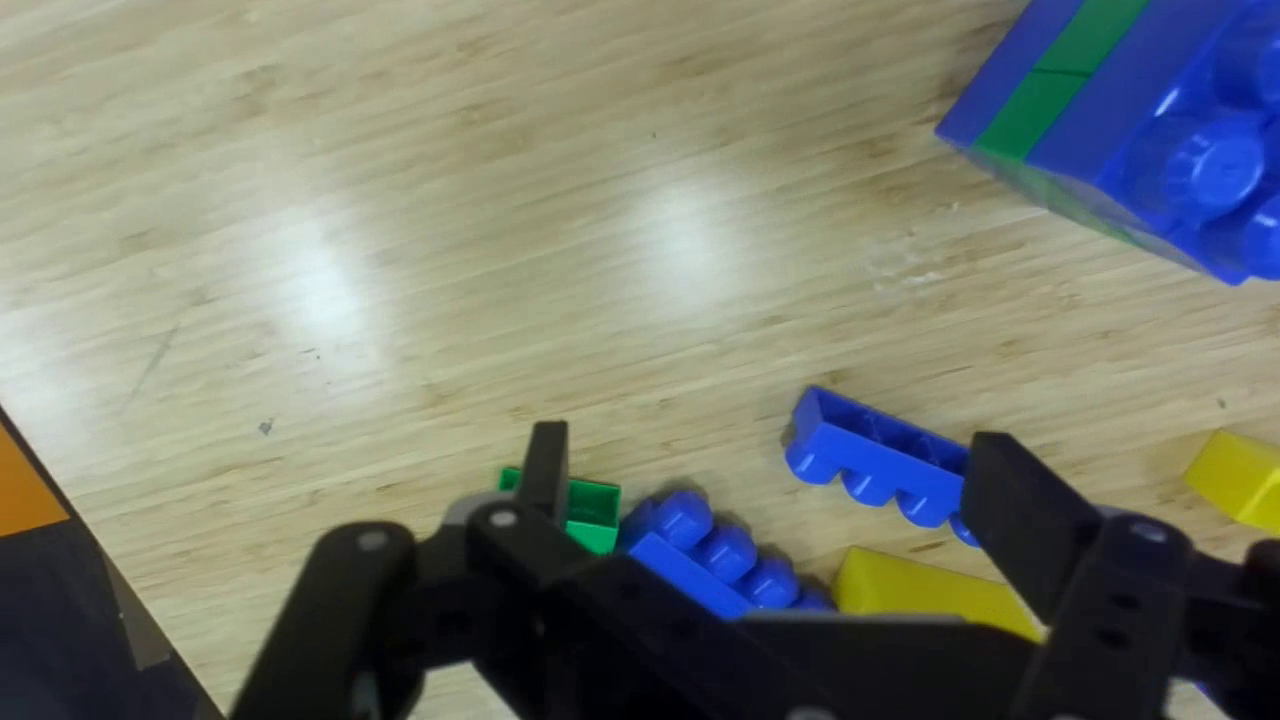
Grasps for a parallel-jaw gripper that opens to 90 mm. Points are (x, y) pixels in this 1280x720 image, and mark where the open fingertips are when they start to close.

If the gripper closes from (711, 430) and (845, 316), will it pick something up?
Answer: No

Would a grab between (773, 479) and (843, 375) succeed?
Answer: Yes

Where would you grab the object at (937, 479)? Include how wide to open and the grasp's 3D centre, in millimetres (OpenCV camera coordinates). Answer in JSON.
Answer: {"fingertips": [[838, 502], [901, 405]], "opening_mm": 61, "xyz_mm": [115, 46, 368]}

